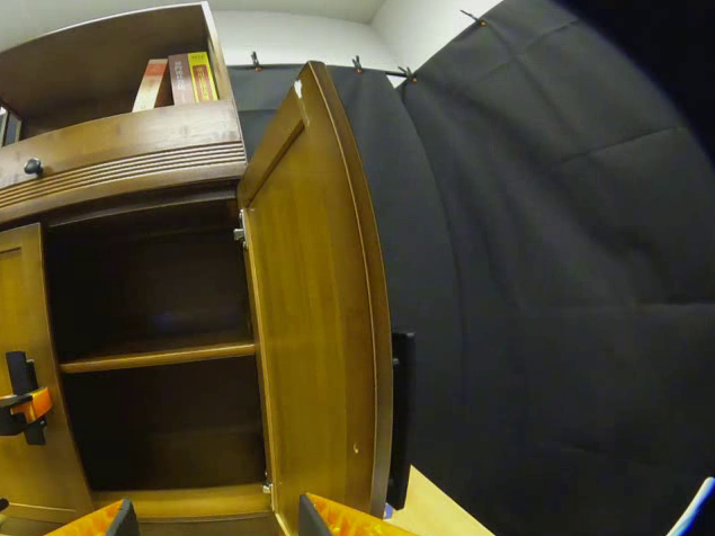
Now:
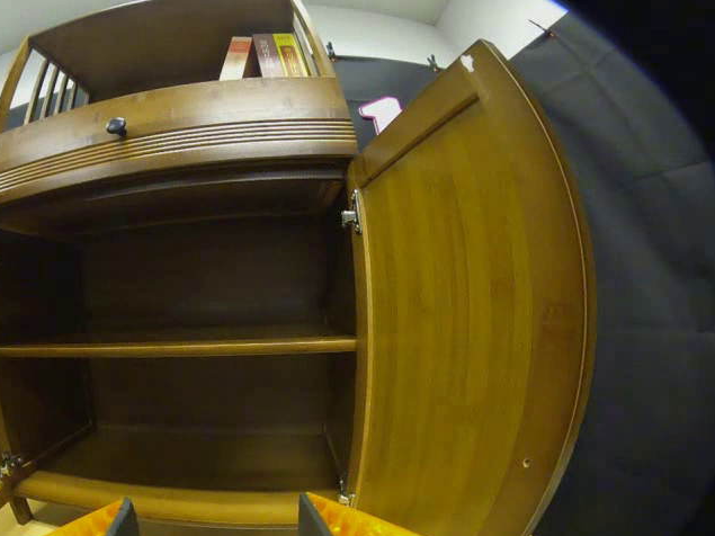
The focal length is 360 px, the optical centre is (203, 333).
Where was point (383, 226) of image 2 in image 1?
[261, 242]
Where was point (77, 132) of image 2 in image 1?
[2, 171]
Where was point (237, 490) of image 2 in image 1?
[175, 488]
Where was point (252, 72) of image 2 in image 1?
[164, 96]
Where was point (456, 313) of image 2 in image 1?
[305, 319]
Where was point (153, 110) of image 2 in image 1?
[66, 148]
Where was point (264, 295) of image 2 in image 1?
[190, 306]
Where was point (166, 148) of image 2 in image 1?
[81, 183]
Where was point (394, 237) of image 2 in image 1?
[268, 252]
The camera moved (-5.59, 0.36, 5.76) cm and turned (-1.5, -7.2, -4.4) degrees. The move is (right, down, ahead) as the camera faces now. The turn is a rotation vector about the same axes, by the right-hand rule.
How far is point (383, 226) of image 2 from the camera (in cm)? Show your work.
In image 1: (261, 242)
Lens distortion: too large to triangulate
Estimated depth ≈ 30.6 cm
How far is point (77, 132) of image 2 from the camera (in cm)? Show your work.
In image 1: (2, 171)
Lens distortion: too large to triangulate
Estimated depth ≈ 41.9 cm
